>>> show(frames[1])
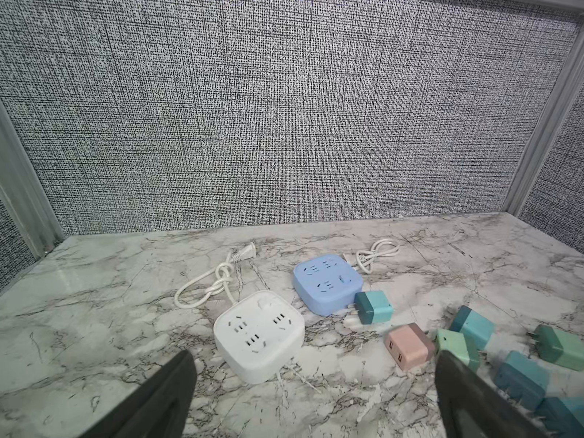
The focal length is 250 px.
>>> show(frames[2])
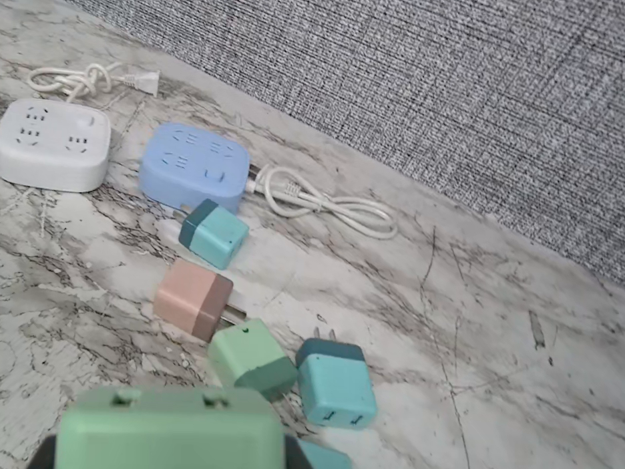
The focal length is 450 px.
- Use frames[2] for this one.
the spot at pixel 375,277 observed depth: 43.6 centimeters
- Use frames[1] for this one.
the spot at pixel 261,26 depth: 46.8 centimeters
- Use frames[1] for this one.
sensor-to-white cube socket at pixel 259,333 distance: 30.7 centimeters
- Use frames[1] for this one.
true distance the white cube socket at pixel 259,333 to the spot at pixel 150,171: 42.9 centimeters
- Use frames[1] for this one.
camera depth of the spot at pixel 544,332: 30.3 centimeters
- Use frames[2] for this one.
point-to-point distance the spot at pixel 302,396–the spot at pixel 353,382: 3.3 centimeters
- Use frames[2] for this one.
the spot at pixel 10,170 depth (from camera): 31.7 centimeters
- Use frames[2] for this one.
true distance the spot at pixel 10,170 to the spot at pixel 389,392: 33.3 centimeters
